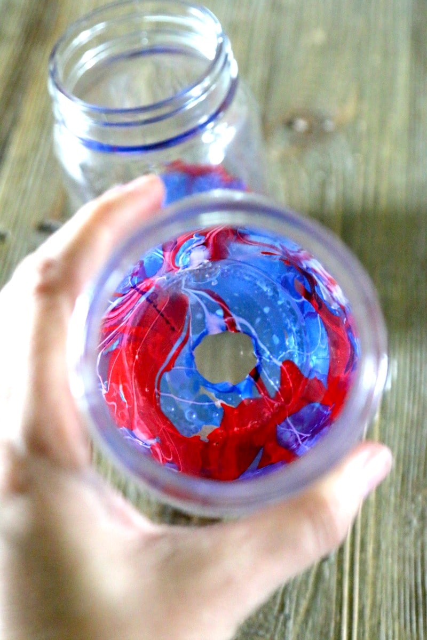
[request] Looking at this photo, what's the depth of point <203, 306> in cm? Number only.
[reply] 26.3
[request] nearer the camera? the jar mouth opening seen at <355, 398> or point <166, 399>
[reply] jar mouth opening seen at <355, 398>
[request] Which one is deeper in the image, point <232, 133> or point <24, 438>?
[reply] point <232, 133>
